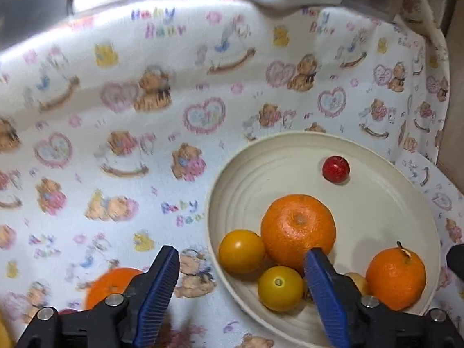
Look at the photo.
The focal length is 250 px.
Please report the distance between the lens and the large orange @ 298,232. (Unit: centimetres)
Roughly 14.5 cm from the viewpoint.
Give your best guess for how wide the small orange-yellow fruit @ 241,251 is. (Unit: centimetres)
About 2.9 cm.
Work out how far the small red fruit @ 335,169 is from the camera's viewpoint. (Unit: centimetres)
That's 21.5 cm.
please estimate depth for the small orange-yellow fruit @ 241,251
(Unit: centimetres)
That's 14.3 cm.
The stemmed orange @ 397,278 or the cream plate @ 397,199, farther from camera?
It would be the cream plate.
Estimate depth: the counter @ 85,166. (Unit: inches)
Its depth is about 7.2 in.
